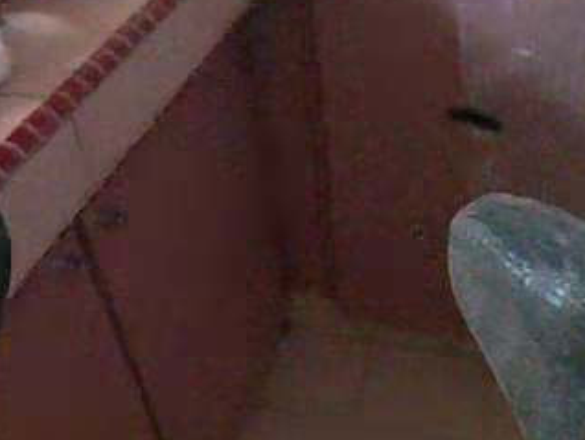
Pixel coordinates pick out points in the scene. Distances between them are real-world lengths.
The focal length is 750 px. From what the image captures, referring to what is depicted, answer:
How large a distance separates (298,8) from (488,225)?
69.6cm

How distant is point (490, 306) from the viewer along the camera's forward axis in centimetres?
9.7

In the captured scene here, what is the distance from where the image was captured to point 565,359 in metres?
0.080

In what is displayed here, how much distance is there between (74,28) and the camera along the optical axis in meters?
0.507

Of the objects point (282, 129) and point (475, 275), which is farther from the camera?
point (282, 129)

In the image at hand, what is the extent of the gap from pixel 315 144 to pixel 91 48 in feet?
1.387

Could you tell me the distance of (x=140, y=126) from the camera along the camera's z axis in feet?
1.646

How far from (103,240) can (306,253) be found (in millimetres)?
473

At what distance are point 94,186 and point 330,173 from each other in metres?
0.470

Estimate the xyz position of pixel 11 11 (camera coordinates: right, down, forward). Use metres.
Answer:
(-0.210, -0.157, 0.538)

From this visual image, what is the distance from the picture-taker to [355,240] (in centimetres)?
95.0

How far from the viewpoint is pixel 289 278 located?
40.02 inches

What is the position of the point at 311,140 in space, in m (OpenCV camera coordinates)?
(0.020, -0.092, 0.872)

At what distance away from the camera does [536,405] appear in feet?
0.282

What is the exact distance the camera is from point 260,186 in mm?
862

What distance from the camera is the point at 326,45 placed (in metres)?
0.779

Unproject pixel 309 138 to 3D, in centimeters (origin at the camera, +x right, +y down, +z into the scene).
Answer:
(1.8, -9.4, 87.1)

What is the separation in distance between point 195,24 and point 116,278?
0.677ft

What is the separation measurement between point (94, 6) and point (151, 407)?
36.5cm
